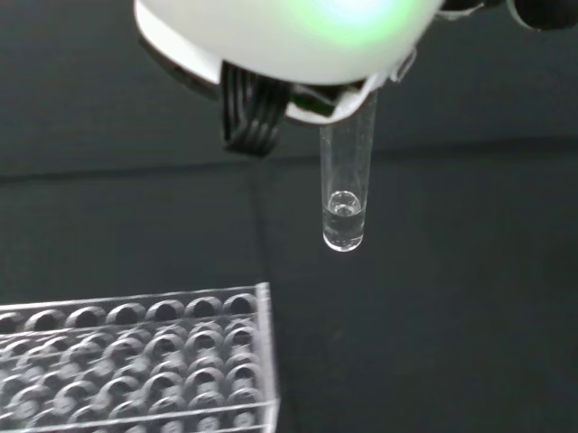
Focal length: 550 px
(1) Give the depth of the spot at pixel <138, 73> relative to the camera.
a: 292.0 cm b: 62.9 cm c: 135.5 cm d: 629.0 cm
Solution: b
(2) Tell me how far into the scene the spot at pixel <160, 101> sits, measured from the camera.
a: 60.0 cm b: 100.7 cm
Solution: a
(3) How much distance separates the camera from the spot at pixel <408, 228>?
a: 50.6 cm b: 13.7 cm c: 26.3 cm
Solution: a
